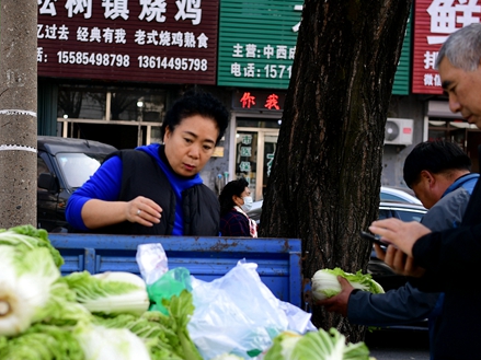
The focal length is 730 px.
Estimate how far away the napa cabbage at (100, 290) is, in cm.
268.2
